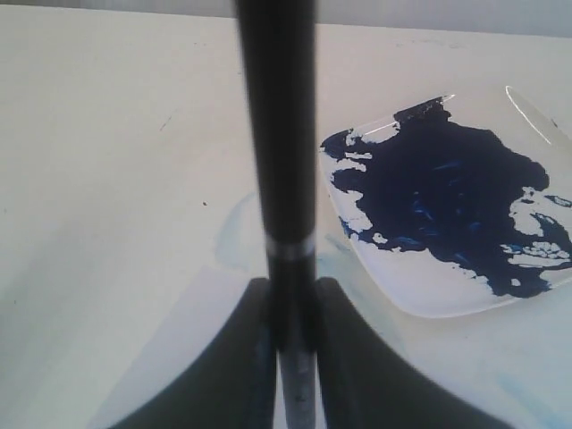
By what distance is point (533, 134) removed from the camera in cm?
45.6

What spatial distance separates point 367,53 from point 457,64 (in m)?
0.12

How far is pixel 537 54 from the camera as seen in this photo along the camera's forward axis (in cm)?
54.3

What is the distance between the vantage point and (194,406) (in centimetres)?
6.5

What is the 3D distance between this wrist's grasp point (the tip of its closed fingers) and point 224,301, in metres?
0.31

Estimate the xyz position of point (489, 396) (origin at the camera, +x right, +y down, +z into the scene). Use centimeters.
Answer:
(14.7, 14.4, 32.0)

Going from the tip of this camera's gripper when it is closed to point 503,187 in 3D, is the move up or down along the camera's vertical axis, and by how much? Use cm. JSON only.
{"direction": "up", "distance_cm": 4.2}

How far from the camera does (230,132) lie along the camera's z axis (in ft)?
1.87

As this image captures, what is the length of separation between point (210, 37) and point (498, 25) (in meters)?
0.44

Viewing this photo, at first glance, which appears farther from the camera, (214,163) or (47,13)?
(47,13)

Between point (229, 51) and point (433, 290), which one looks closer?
point (433, 290)

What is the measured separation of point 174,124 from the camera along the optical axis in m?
0.61

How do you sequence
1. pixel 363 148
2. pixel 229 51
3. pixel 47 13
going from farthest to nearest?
pixel 47 13, pixel 229 51, pixel 363 148

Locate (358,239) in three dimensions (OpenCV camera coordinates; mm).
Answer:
(69, 41, 414)

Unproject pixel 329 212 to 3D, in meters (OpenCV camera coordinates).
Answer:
(0.046, 0.017, 0.456)

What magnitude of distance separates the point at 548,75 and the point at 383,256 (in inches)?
12.32

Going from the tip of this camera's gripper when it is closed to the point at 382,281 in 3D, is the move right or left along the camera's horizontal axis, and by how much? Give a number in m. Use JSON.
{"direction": "right", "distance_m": 0.082}

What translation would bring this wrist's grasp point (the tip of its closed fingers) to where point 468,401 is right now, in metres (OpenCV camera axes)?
(0.131, 0.115, 0.200)

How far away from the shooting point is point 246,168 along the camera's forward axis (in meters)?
0.52

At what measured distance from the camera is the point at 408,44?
613 mm

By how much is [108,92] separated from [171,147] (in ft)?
0.66

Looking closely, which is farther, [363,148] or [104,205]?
[104,205]

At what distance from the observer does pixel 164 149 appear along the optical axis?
1.890ft

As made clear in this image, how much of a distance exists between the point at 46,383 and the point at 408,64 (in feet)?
1.78

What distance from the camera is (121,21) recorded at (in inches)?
33.39

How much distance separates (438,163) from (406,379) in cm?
41.8

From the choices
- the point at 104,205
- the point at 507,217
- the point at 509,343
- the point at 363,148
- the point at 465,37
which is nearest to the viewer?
the point at 509,343
